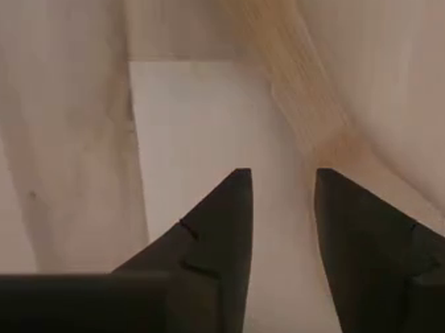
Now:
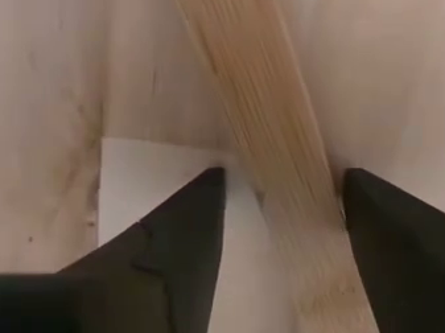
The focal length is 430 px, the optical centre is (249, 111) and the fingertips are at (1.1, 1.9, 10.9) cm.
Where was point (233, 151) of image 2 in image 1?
[241, 59]
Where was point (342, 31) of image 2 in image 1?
out of view
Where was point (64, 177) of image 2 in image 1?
[105, 99]
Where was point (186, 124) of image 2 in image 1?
[196, 39]
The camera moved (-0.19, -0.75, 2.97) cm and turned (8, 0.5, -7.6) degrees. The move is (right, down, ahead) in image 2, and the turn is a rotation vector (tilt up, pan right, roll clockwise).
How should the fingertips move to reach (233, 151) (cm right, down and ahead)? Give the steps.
Same point in image 1: (241, 59)
Lens distortion: small
Corrected for the turn = (241, 59) rotated by (-8, -0.5, 7.6) degrees = (240, 118)
Shift in y = 118 - 151 = -33 px
Pixels from centre = 118 - 111 = 7 px
Depth = (focal length * move down - pixels from centre * move ahead) / shift = (430 * (-0.75) - 7 * 2.97) / (-33) = (-322.5 - 20.79) / (-33) = -343.29 / (-33) = 10.4 cm
Right of the camera = (x - centre x) * depth / focal length = (233 - 249) * 10.4 / 430 = -0.4 cm
Down from the camera = (y - centre y) * depth / focal length = (151 - 111) * 10.4 / 430 = 1.0 cm
From the fingertips = (right, down, depth) - fingertips = (-0.4, 1.0, 10.4) - (1.1, 1.9, 10.9) = (-1.5, -0.9, -0.5) cm
Between the fingers? maybe
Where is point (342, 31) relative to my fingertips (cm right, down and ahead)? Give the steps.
Same point in image 1: out of view, so can't triangulate
Depth ~ 9.3 cm
Right of the camera = (x - centre x) * depth / focal length = (342 - 249) * 9.3 / 430 = 2.0 cm
Down from the camera = (y - centre y) * depth / focal length = (31 - 111) * 9.3 / 430 = -1.7 cm
From the fingertips = (right, down, depth) - fingertips = (2.0, -1.7, 9.3) - (1.1, 1.9, 10.9) = (0.9, -3.6, -1.6) cm
Between the fingers? no
